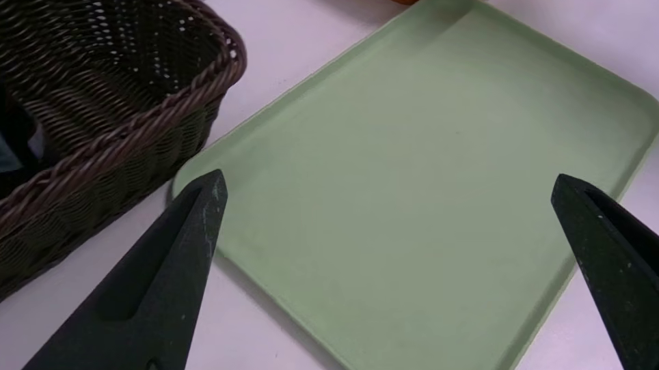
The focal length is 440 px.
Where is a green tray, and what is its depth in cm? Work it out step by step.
Pixel: (393, 232)
Endpoints: (274, 102), (565, 282)
Size in pixels = sqrt((565 - 274)^2 + (282 - 102)^2) = 342 px
True size ≈ 27.5 cm
Distance from the camera = focal length * true size / size in pixels = 440 * 27.5 / 342 = 35.4 cm
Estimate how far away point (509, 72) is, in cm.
43.8
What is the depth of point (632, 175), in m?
0.365
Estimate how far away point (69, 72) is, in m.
0.372
